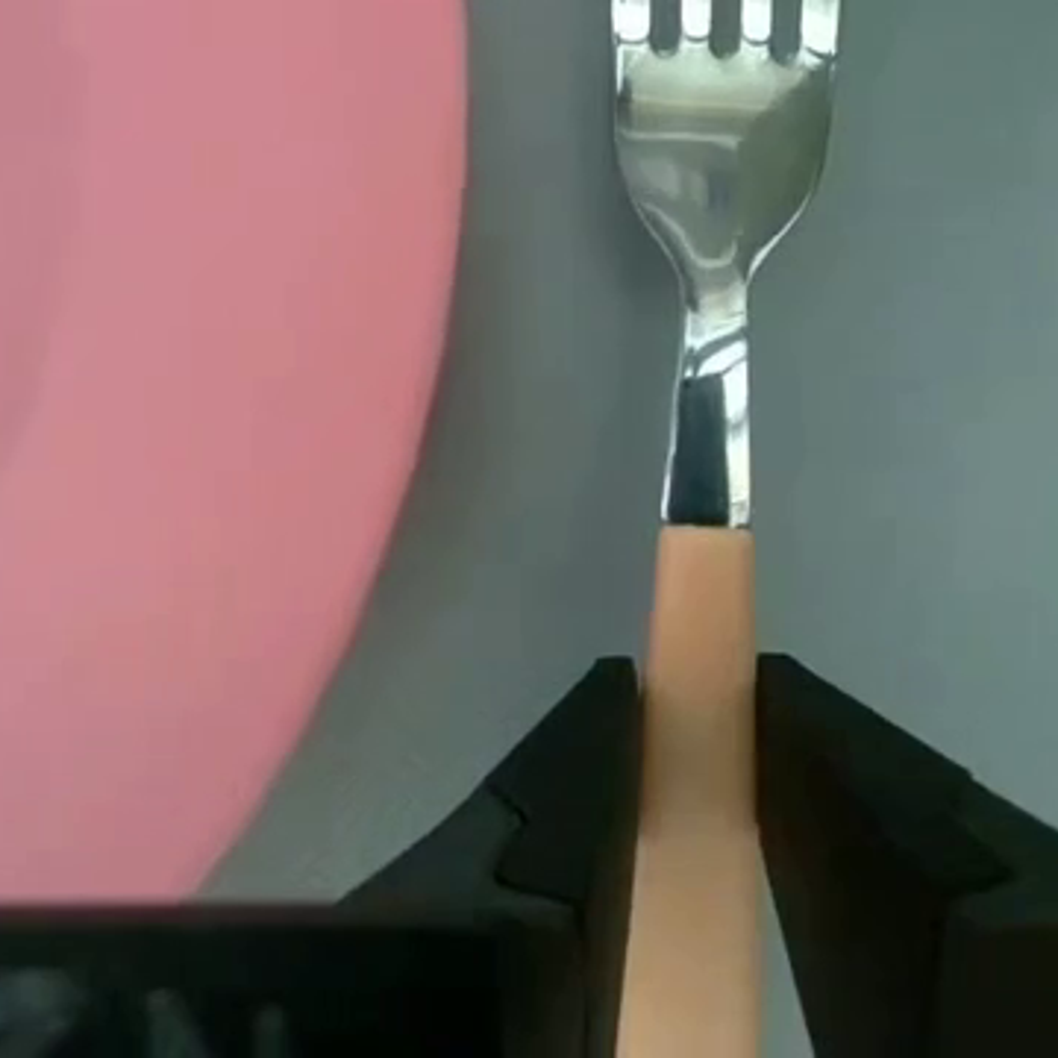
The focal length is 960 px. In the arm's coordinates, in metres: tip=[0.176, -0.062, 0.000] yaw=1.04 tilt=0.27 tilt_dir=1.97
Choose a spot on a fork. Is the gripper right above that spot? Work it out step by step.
Fork: at (697, 442)
Where the gripper would land: (703, 688)
Offset right in the picture ~ -0.001 m
Offset up in the picture ~ 0.028 m
Picture right, in the arm's axes = (cos(yaw), sin(yaw)) = (cos(1.04), sin(1.04)) = (0.506, 0.862)
Picture up, in the arm's axes = (-sin(yaw), cos(yaw)) = (-0.862, 0.506)
Move = offset right * picture right + offset up * picture up = -0.001 * (0.506, 0.862) + 0.028 * (-0.862, 0.506) = (-0.025, 0.013) m
Target = tip + move = (0.176, -0.062) + (-0.025, 0.013) = (0.151, -0.049) m
Length of the move = sqrt((-0.025)**2 + 0.013**2) = 0.028 m
Lined up (within 0.02 m)? 0.028 >= 0.02, so no
